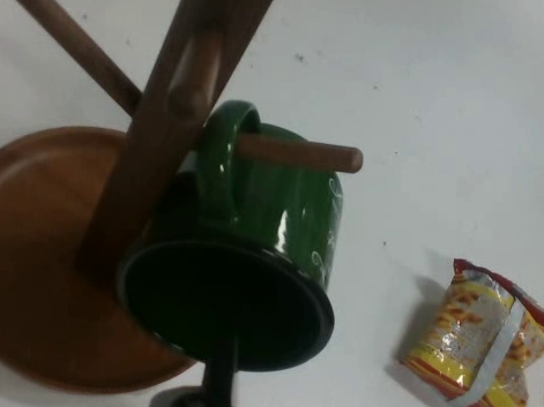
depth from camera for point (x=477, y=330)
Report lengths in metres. Around 0.417 m.
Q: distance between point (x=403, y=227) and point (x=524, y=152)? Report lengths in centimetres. 15.4 cm or so.
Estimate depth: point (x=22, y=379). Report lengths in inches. 12.9 in or so.
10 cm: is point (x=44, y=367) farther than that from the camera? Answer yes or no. yes
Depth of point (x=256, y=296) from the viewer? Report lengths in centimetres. Point (x=256, y=296) sits about 31.7 cm away.
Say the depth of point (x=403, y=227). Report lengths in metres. The camera is 0.472 m from point (x=403, y=227).
